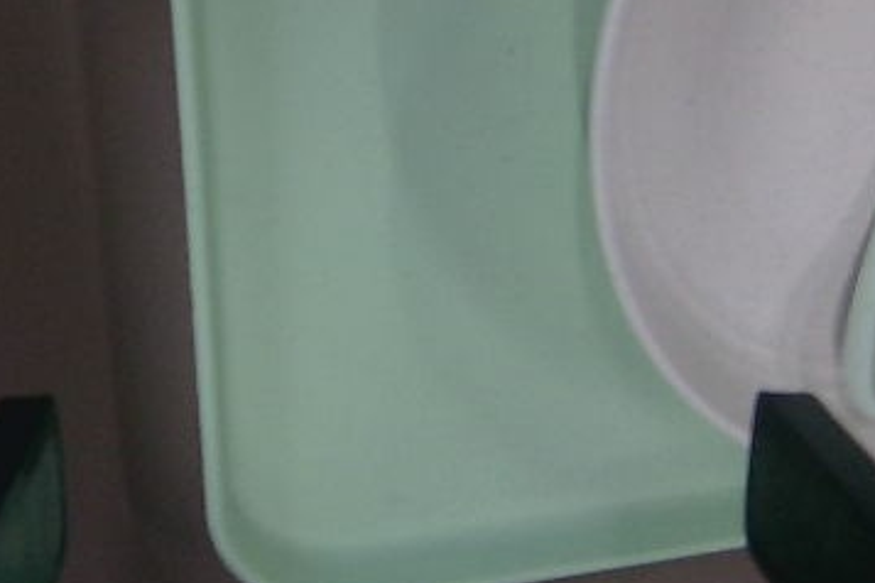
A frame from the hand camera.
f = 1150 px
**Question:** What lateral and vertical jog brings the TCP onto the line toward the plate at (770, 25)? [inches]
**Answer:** 3.3 inches to the right; 1.8 inches up.

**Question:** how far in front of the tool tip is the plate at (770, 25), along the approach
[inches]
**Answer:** Around 4.0 inches.

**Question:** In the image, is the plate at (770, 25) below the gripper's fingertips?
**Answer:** No.

